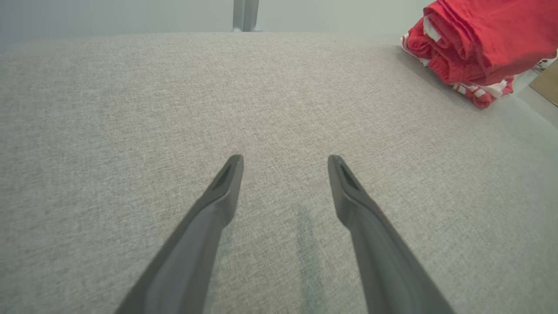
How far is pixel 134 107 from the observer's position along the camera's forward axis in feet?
0.528

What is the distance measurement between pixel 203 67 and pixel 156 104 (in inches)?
2.71

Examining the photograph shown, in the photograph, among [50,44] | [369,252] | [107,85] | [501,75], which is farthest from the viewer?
[501,75]

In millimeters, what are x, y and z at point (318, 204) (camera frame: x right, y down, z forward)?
(26, 37, 143)

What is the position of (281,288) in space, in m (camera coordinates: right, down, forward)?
(0.001, 0.074, 0.110)

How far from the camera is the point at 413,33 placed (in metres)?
0.350

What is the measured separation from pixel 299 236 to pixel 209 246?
7.2cm

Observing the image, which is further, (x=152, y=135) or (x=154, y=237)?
(x=152, y=135)

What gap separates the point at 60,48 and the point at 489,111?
54.3cm

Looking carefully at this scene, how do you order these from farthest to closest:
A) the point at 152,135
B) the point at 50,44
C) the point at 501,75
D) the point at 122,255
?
1. the point at 501,75
2. the point at 50,44
3. the point at 152,135
4. the point at 122,255

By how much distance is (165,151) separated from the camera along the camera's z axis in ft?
0.468

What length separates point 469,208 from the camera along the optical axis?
17.5cm

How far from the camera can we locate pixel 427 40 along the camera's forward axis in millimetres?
334

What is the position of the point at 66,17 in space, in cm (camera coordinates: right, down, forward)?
(-43.0, -26.6, 39.6)

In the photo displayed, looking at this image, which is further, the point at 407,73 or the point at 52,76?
the point at 407,73

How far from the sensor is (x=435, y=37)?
307 mm

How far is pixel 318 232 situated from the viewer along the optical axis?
13.2 cm

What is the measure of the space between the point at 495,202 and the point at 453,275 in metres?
0.105

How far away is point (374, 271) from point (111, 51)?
0.284 meters

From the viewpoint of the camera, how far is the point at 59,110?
0.146 metres

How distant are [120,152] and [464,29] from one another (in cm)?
40.9

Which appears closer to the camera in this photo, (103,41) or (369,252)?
(369,252)

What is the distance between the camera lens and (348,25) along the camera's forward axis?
0.753 metres
